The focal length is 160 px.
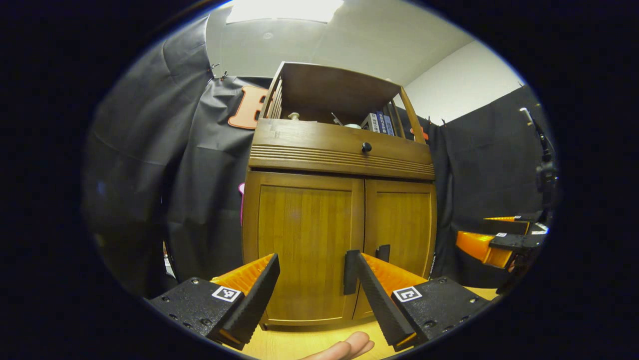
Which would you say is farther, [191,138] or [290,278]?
[191,138]

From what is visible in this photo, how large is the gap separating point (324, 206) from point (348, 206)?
0.178ft

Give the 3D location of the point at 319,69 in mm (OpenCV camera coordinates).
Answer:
(6, -566, 533)

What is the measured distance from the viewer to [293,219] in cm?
32.3

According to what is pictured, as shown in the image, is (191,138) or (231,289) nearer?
(231,289)

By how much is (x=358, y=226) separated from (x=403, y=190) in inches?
6.80

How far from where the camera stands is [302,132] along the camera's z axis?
372 millimetres

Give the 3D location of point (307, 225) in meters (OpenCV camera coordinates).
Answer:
(-0.022, 0.103, 0.326)

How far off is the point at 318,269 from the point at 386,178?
0.306 metres

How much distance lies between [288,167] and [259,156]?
0.071 metres

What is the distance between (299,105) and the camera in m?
0.756

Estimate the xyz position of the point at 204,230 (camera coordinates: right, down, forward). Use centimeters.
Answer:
(-47.2, 22.4, 51.1)

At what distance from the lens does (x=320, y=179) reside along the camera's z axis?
350mm

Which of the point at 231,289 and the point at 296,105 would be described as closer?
the point at 231,289

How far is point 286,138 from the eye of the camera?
0.359 metres

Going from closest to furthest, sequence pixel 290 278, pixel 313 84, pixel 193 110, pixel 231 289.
1. pixel 231 289
2. pixel 290 278
3. pixel 193 110
4. pixel 313 84

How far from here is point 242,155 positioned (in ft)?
2.167

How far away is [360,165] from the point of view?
37.5 cm

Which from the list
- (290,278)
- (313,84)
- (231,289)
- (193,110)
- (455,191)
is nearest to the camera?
(231,289)

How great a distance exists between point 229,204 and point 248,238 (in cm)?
39.7

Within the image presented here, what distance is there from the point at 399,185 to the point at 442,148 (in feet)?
3.312

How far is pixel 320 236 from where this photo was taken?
32.6 cm

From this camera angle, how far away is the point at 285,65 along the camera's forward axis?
50.9 centimetres
